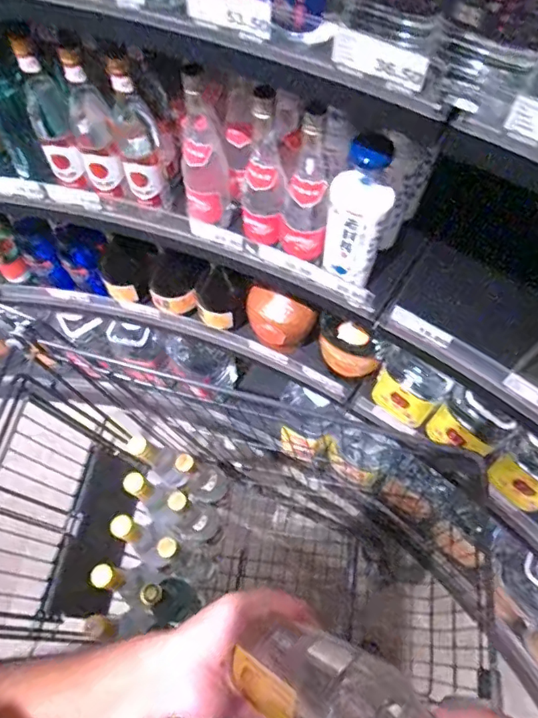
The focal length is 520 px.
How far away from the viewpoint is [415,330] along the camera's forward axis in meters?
0.753

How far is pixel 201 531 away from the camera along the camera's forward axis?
3.047 feet

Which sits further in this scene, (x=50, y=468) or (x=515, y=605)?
(x=515, y=605)

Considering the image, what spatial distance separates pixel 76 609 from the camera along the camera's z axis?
782 mm

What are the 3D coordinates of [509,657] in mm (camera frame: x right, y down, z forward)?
(522, 648, 1133)

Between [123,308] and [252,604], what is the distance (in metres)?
0.807

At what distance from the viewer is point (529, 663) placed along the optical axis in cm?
109.5

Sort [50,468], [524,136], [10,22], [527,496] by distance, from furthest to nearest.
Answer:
[527,496], [50,468], [10,22], [524,136]

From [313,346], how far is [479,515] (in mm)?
470

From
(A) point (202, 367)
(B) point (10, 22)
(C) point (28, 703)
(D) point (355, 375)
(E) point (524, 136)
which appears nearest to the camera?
(C) point (28, 703)

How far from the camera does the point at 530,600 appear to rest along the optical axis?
1.071m

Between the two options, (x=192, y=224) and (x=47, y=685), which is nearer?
(x=47, y=685)

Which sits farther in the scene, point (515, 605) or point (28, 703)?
point (515, 605)

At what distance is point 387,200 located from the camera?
2.112 feet

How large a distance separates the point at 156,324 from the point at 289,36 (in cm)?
73.7

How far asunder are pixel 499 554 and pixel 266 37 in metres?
0.994

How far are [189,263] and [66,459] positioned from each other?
1.372 ft

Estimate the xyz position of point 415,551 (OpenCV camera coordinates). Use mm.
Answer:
(303, 399, 1081)

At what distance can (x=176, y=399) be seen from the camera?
134.2 cm

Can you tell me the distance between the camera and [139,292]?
1076 millimetres

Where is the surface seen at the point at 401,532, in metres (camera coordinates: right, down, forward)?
(0.279, 0.365, 1.096)

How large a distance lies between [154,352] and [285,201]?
0.644 m

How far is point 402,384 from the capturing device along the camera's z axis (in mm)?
925
